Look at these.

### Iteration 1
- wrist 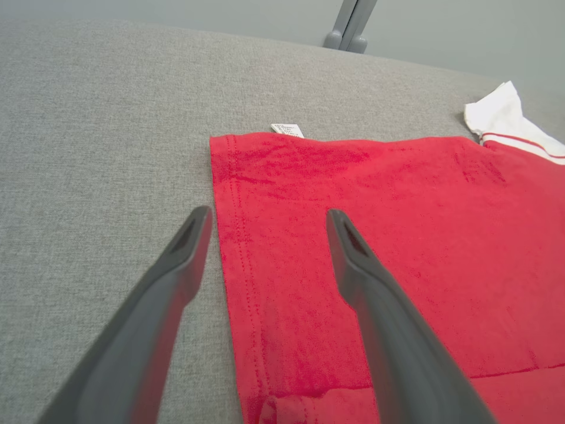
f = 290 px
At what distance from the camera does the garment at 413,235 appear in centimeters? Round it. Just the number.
21

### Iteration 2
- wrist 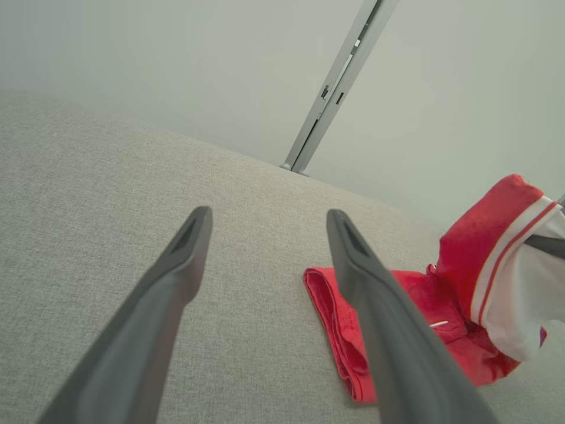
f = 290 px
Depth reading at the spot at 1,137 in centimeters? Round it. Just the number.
28

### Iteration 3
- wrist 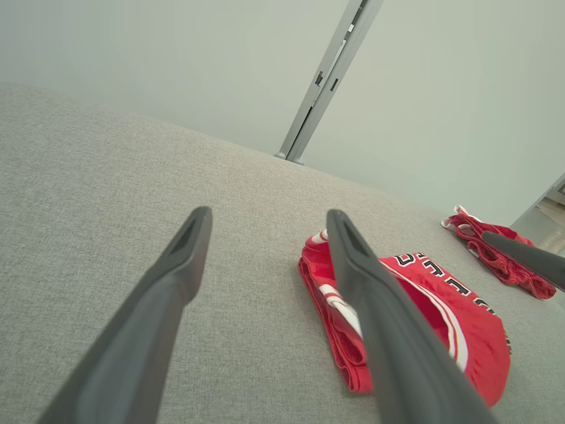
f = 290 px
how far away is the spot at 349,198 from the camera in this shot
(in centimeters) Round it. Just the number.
50

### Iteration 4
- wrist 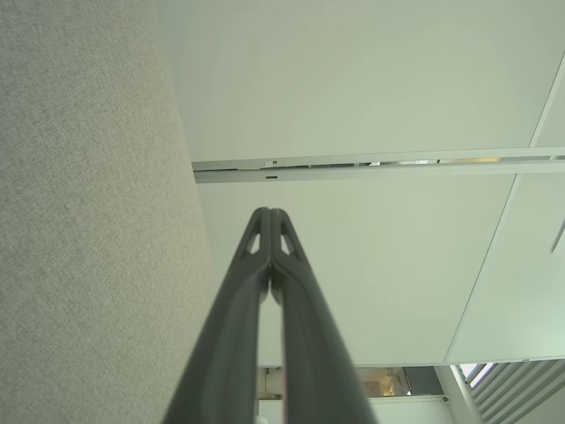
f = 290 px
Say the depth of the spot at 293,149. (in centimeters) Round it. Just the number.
79
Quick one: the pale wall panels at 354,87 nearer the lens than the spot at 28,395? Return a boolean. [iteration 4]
False
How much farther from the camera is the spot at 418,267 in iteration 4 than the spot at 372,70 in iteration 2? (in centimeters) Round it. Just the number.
23
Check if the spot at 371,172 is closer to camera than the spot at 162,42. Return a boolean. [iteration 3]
False
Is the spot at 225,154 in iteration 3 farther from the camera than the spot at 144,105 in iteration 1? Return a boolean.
True
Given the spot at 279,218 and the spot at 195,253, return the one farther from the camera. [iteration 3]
spot at 279,218
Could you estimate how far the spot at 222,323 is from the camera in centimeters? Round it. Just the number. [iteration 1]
16
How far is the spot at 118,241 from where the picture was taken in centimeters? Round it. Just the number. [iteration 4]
24
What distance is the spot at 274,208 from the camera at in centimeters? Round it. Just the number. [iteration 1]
20
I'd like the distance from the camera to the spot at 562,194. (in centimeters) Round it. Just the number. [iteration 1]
29
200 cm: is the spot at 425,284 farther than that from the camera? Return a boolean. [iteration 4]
False
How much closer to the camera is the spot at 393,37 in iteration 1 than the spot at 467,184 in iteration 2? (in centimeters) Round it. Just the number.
36
